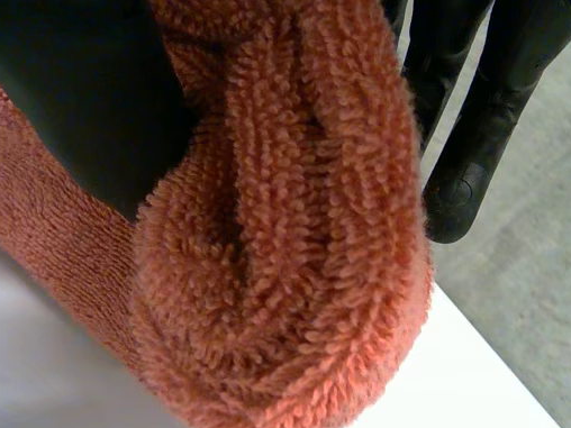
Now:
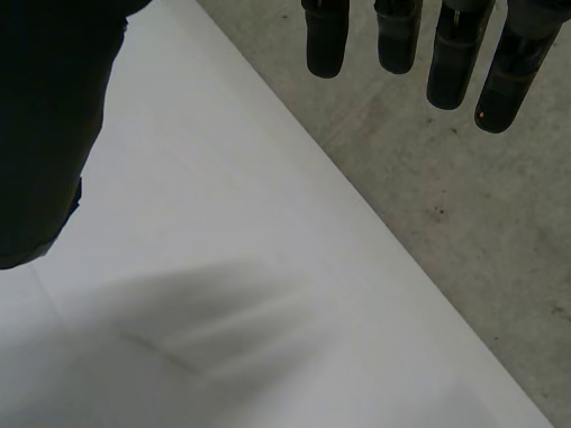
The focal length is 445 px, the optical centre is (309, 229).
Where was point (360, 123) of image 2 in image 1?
[485, 256]
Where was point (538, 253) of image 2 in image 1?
out of view
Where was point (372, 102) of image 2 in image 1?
[501, 234]
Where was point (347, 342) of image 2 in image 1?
out of view
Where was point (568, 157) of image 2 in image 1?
out of view
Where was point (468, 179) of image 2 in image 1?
out of view
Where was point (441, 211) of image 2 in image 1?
out of view
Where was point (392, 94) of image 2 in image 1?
[527, 226]
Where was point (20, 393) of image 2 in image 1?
out of view
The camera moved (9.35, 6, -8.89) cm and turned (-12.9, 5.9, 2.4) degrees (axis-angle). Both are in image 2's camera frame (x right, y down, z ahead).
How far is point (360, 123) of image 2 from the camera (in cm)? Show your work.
Same point in image 1: (485, 256)
Lens distortion: small
With the camera's turn undone = (485, 256) rotated by (12.9, -5.9, -2.4) degrees = (435, 150)
Disparity in x = 435 - 360 = 75 px
Pixels from centre = 435 - 309 = 126 px
Depth = (focal length × move right - pixels from centre × move ahead) / disparity = (445 × 9.35 - 126 × (-8.89)) / 75 = (4160.75 - (-1120.14)) / 75 = 5280.89 / 75 = 70.4 cm
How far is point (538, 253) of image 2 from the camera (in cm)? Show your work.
Same point in image 1: out of view, so can't triangulate
Estimated depth ≈ 59.4 cm
